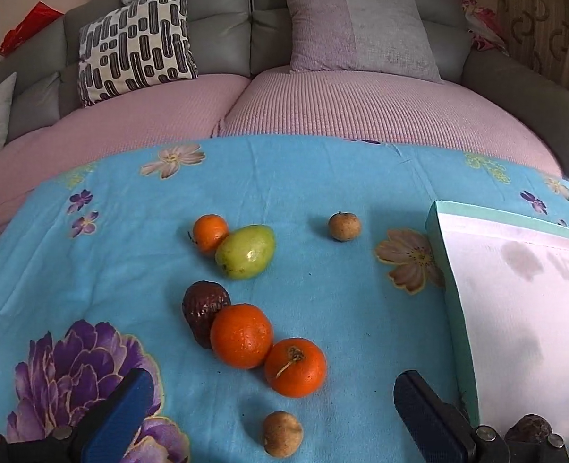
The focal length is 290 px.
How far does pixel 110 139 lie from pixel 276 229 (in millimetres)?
432

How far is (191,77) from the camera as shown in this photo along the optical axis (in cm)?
70.8

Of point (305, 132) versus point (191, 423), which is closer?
point (191, 423)

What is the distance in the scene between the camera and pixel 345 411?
5.54 inches

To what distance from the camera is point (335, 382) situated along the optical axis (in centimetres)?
15.5

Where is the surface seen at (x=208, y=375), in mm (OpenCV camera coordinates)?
(-48, 88, 159)

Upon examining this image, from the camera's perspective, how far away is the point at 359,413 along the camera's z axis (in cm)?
13.9

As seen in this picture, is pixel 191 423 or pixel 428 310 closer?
pixel 191 423

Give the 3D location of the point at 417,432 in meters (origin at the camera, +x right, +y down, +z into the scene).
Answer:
(0.046, 0.065, 0.073)

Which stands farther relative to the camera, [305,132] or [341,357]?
[305,132]

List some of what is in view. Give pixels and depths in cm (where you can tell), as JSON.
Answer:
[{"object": "blue floral worktop", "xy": [313, 179], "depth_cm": 30.3}, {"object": "grey sofa", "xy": [247, 13]}]

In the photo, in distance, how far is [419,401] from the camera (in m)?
0.076

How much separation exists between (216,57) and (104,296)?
2.759 feet

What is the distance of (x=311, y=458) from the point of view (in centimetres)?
12.2

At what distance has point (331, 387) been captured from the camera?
153 mm

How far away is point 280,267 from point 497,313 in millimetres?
181

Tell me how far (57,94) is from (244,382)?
1.300 metres

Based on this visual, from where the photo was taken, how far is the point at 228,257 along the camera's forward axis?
0.662ft
